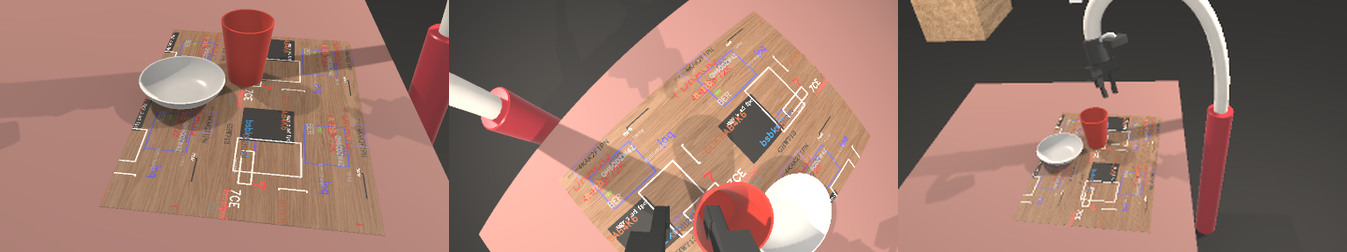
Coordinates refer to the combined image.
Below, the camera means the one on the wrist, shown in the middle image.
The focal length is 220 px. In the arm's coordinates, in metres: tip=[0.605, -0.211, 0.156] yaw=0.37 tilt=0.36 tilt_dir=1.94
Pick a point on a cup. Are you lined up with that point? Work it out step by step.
Cup: at (735, 212)
Spot straight below the gripper: (680, 194)
Error right in the picture ≈ 0.083 m
Error up in the picture ≈ -0.029 m
Picture right, in the arm's axes = (cos(yaw), sin(yaw)) = (cos(0.37), sin(0.37)) = (0.932, 0.362)
Picture up, in the arm's axes = (-sin(yaw), cos(yaw)) = (-0.362, 0.932)
Move = error right × picture right + error up × picture up = 0.083 × (0.932, 0.362) + (-0.029) × (-0.362, 0.932) = (0.088, 0.003) m
New position = tip + move = (0.605, -0.211) + (0.088, 0.003) = (0.693, -0.208) m
Distance to move = √(0.088² + 0.003²) = 0.088 m
Lined up (within 0.02 m)? 0.088 ≥ 0.02, so no
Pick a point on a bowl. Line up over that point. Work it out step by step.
Bowl: at (797, 216)
Spot straight below the gripper: (680, 194)
Error right in the picture ≈ 0.198 m
Error up in the picture ≈ -0.049 m
Picture right, in the arm's axes = (cos(yaw), sin(yaw)) = (cos(0.37), sin(0.37)) = (0.932, 0.362)
Picture up, in the arm's axes = (-sin(yaw), cos(yaw)) = (-0.362, 0.932)
Move = error right × picture right + error up × picture up = 0.198 × (0.932, 0.362) + (-0.049) × (-0.362, 0.932) = (0.202, 0.026) m
New position = tip + move = (0.605, -0.211) + (0.202, 0.026) = (0.807, -0.185) m
Distance to move = √(0.202² + 0.026²) = 0.204 m
Lined up before the move (within 0.02 m)? 0.204 ≥ 0.02, so no
